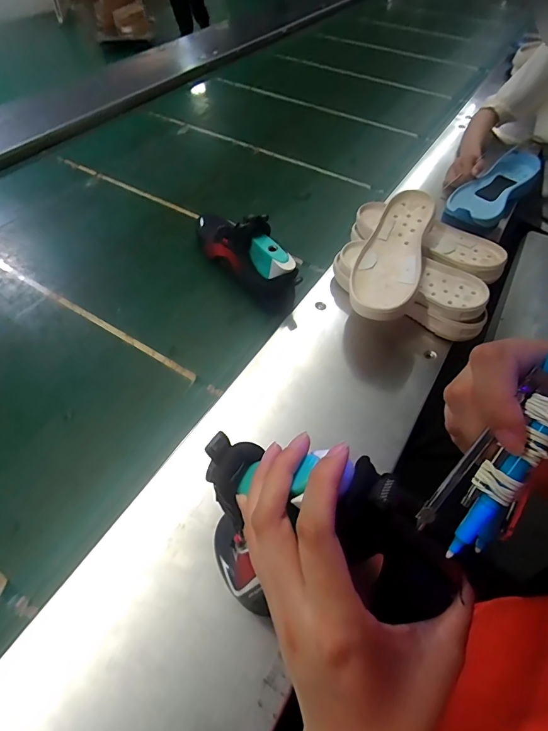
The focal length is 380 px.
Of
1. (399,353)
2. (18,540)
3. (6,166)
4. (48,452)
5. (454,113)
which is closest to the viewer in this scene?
(18,540)

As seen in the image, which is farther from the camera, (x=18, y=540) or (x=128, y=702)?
(x=18, y=540)

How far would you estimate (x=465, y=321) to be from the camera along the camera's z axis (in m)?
0.540

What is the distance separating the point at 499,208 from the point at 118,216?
2.474 ft

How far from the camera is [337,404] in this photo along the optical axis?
50.9 centimetres

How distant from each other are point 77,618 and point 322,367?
39.7cm

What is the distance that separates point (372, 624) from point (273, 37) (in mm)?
1790

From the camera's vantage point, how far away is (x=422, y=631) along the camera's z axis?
179 millimetres

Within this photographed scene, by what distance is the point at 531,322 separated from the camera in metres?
0.674

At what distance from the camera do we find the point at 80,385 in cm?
56.0

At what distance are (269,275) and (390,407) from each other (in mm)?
265

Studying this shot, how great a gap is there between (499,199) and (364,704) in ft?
2.849

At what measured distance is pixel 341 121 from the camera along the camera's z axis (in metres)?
1.036

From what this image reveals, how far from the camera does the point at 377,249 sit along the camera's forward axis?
1.912 feet

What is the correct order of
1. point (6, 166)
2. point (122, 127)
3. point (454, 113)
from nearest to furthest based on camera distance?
point (6, 166) < point (122, 127) < point (454, 113)

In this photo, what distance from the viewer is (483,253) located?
58.7 cm

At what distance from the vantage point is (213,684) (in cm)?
33.9

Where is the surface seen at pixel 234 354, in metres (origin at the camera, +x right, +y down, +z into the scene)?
(-0.063, -0.017, 0.606)

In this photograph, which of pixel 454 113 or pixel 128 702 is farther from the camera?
pixel 454 113

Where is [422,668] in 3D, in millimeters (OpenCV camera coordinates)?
(66, 133, 169)

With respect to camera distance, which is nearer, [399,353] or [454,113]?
[399,353]

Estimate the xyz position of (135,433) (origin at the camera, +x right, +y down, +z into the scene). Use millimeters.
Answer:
(-189, 93, 521)

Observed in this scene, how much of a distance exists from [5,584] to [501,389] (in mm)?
501
